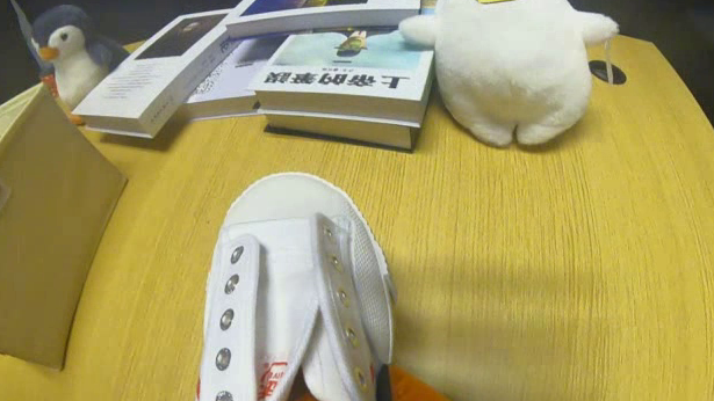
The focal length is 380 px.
Relative to the camera, is the spot at pixel <482, 170> nearer than the spot at pixel <258, 325>? Answer yes or no.
No.
how far away is the white shoe @ <290, 289> from the spot at pixel <289, 272>
Approximately 0.3in.
Which sits closer to the camera, the spot at pixel <289, 272> or the spot at pixel <487, 248>, in this frame?
The spot at pixel <289, 272>.
Estimate how far from the lens the spot at pixel <211, 187> is.
Approximately 14.4in.
How much distance lies between the spot at pixel <211, 187> and the spot at pixel <258, 325>, point to point?
Approximately 11.1in.
Kindly provide the distance between the spot at pixel <330, 151> and the spot at pixel <482, 170>.
Approximately 5.7in.
what is distance of the spot at pixel <210, 239> to the camera
Approximately 13.0in.
Checking: how far is the spot at pixel <210, 239> from the spot at pixel <487, 248>?
Approximately 9.5in.
